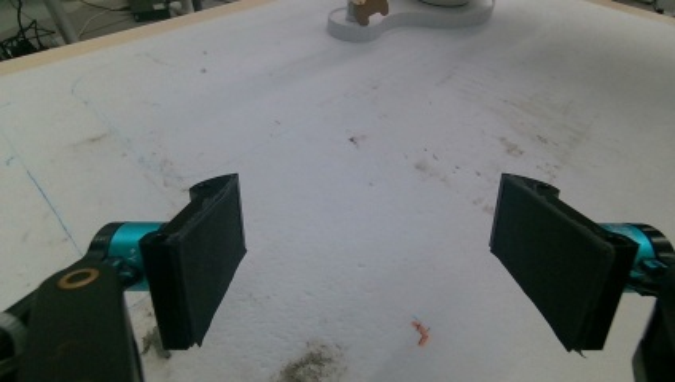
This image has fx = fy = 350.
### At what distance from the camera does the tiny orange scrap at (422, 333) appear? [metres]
Roughly 0.156 m from the viewpoint.

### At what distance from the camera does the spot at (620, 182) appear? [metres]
Roughly 0.236 m from the viewpoint.

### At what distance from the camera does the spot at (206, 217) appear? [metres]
Roughly 0.080 m from the viewpoint.

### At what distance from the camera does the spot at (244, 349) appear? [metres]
Roughly 0.146 m from the viewpoint.

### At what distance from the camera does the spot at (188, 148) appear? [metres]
Roughly 0.230 m from the viewpoint.

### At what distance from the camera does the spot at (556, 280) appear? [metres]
Roughly 0.081 m from the viewpoint.

